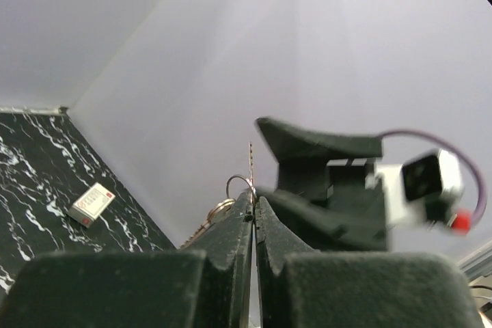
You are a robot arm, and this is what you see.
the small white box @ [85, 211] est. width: 5.7 centimetres
